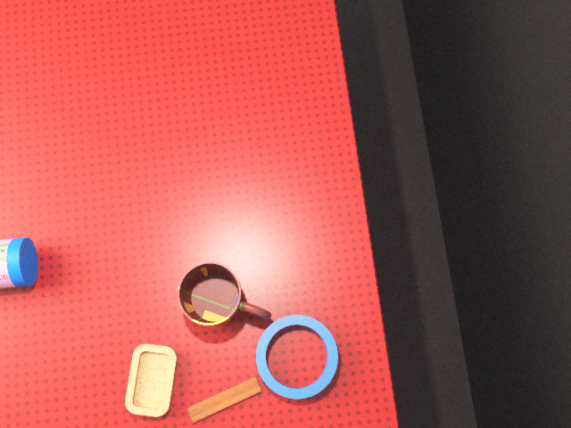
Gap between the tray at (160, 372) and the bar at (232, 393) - 2.1cm
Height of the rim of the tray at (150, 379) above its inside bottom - 0.8cm
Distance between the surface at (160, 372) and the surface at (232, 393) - 9.3cm
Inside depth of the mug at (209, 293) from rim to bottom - 6.4cm
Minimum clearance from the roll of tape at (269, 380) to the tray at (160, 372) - 9.8cm
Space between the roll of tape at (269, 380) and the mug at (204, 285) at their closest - 0.9cm
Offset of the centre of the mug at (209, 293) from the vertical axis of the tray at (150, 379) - 12.5cm
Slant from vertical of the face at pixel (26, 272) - 0 degrees
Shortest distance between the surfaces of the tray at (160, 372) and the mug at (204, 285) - 4.6cm
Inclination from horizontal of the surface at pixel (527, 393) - 90 degrees
